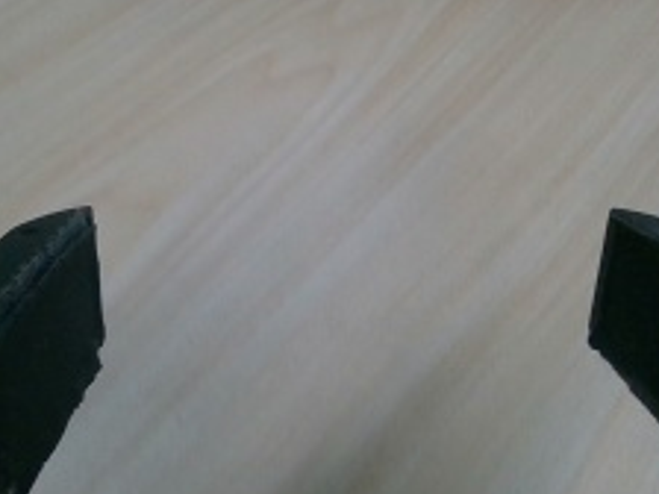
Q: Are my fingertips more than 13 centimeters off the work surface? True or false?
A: false
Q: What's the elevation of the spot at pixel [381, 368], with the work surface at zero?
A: 0.0 centimeters
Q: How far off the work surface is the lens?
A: 16.4 centimeters
